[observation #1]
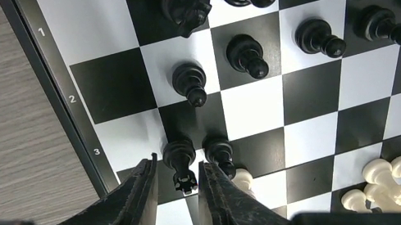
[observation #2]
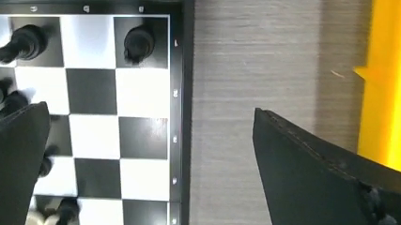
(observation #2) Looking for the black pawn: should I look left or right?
left

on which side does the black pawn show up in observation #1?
right

